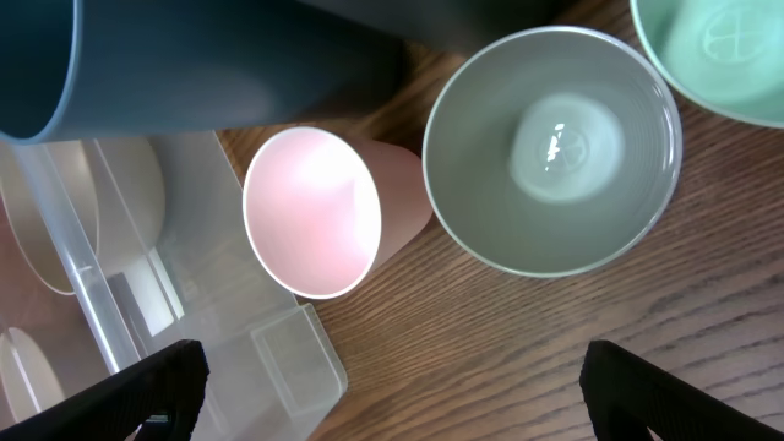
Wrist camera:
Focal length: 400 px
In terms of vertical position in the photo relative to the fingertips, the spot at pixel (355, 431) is further down.
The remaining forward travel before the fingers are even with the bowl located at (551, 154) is 0.119 m.
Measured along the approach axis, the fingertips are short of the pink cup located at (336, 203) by 0.135 m.
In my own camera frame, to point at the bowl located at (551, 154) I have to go up.
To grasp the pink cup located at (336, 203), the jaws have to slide left.
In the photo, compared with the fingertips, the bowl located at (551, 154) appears higher.
